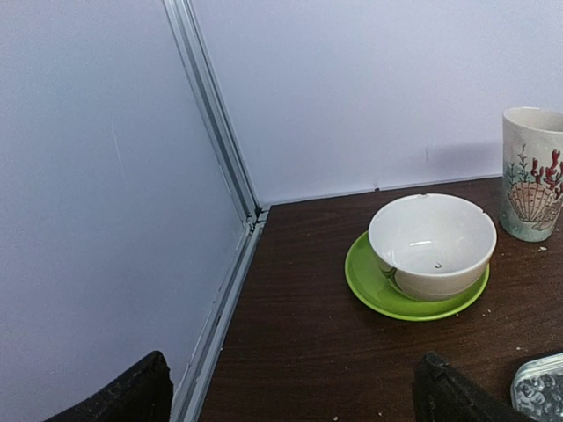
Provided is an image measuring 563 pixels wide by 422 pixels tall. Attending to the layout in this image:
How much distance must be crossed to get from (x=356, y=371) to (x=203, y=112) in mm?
400

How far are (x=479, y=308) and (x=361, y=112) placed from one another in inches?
12.50

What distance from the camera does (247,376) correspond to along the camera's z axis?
0.239 m

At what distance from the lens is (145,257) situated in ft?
0.893

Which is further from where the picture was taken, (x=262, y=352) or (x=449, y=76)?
(x=449, y=76)

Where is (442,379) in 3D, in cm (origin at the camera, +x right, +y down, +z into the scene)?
(4.6, 4.8, 7.2)

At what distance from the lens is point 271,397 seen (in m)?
0.217

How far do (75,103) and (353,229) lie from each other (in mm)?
349

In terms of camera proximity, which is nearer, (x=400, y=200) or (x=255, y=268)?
(x=400, y=200)

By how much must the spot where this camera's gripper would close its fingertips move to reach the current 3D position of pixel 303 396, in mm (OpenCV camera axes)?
(10, 91, 119)

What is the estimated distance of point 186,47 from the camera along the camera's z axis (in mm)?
371

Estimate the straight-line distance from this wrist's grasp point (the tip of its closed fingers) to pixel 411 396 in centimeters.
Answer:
15.6

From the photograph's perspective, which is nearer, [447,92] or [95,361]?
[95,361]

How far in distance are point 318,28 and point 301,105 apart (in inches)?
4.77

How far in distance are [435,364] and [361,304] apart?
20.4 cm

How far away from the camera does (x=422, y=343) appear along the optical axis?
223 millimetres

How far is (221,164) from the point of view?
18.37 inches

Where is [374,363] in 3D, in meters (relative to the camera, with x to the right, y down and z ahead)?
(0.071, 0.121, 0.221)

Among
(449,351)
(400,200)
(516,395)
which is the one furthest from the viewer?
(400,200)

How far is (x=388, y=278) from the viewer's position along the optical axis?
0.237 m

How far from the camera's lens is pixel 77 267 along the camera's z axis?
0.190 meters

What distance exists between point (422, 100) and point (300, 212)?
0.844ft

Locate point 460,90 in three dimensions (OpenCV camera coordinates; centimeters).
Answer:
(26.1, -19.7, 36.8)

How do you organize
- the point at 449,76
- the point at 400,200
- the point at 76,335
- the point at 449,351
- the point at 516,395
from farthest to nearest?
the point at 449,76 > the point at 400,200 > the point at 449,351 > the point at 76,335 > the point at 516,395

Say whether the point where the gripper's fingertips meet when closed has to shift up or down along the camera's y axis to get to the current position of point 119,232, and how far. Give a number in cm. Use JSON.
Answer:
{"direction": "up", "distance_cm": 4.1}

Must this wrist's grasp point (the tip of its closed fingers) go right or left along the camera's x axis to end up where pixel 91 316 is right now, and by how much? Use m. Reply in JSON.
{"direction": "left", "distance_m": 0.160}

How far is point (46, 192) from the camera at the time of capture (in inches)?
6.60
